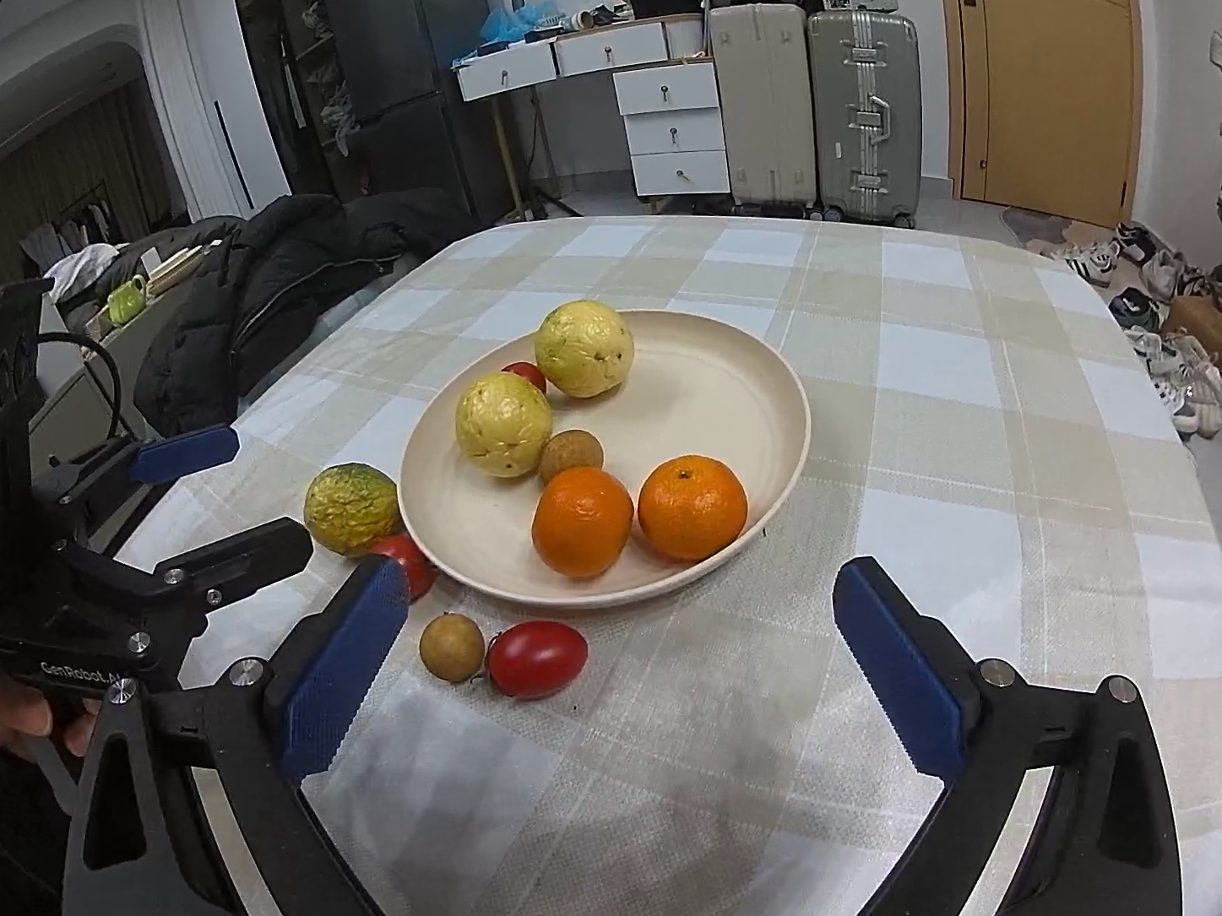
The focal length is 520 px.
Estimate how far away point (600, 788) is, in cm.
14.8
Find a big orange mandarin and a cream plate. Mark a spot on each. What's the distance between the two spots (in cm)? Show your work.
Big orange mandarin: at (585, 512), depth ~ 19.6 cm
Cream plate: at (707, 389), depth ~ 29.7 cm
Offset across the image ~ 8.2 cm
Depth offset = 29.7 - 19.6 = 10.1 cm
Distance = sqrt(offset across the image**2 + depth offset**2) = sqrt(8.2**2 + 10.1**2) = 13.0 cm
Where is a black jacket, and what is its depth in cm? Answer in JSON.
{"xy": [308, 252], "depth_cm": 73.9}
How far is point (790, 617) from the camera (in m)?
0.19
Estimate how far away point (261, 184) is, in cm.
269.8
